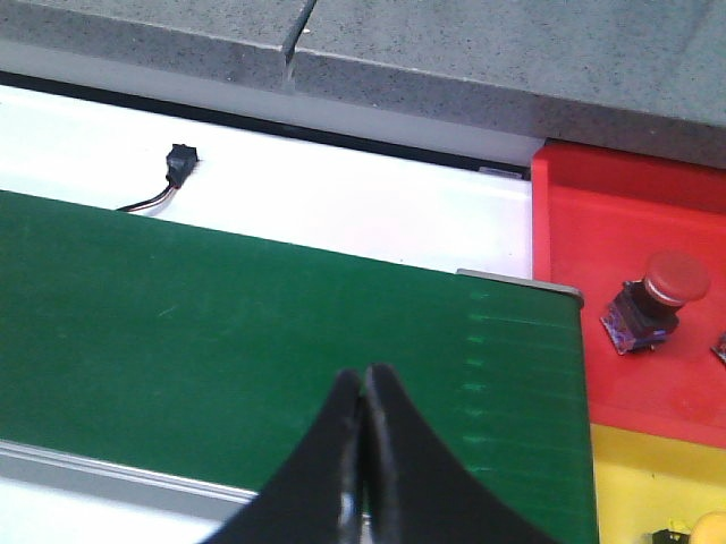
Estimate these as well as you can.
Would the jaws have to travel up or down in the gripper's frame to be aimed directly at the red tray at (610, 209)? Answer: down
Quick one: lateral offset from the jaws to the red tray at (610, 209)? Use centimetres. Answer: 21.6 cm to the right
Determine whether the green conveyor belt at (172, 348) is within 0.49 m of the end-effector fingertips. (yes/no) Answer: yes
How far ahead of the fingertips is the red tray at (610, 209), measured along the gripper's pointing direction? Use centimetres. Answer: ~36.7 cm
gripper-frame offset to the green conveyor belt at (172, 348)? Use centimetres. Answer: 10.4 cm to the left; 8.1 cm down; 17.0 cm forward
